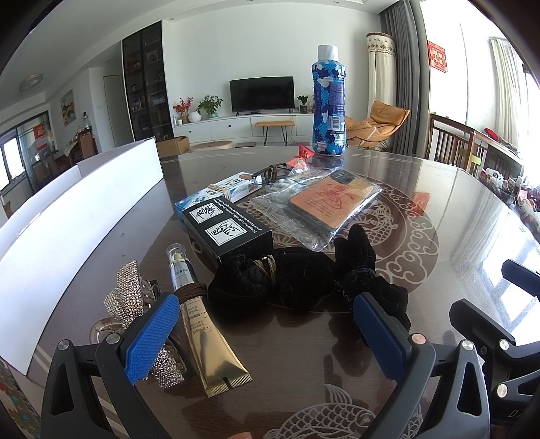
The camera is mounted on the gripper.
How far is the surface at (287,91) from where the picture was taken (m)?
The surface at (287,91) sits about 2.44 m away.
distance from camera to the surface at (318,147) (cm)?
Estimated at 50 cm.
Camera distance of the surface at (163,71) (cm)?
About 238 cm from the camera.
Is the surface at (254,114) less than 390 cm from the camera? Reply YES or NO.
YES.
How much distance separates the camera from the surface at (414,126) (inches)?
It's 70 in away.
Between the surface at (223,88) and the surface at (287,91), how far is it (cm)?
Close to 99 cm.
